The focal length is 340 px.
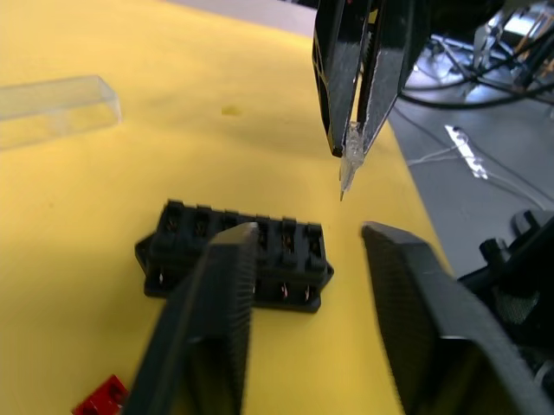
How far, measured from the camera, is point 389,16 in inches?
4.02

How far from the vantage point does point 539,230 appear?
1.616ft

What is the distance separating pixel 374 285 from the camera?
91mm

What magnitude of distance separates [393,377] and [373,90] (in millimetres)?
73

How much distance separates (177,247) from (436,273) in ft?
0.42

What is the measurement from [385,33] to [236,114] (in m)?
0.21

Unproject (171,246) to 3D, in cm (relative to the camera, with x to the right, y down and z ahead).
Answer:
(-5.1, 2.0, 16.7)

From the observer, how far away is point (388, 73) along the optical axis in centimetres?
9.5

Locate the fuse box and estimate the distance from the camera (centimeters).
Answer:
[286,251], 17.9 centimeters

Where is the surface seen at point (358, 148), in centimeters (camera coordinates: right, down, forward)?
(2.1, -1.5, 8.6)

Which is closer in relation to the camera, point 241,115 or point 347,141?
point 347,141

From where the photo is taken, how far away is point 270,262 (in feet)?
0.57

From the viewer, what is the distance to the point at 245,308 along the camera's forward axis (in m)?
0.07

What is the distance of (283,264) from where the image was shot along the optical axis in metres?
0.17

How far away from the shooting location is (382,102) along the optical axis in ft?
0.31

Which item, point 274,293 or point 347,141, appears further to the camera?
point 274,293

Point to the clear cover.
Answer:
[56,98]

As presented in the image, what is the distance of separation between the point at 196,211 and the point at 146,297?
0.05 m

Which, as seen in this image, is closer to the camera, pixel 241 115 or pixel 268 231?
pixel 268 231
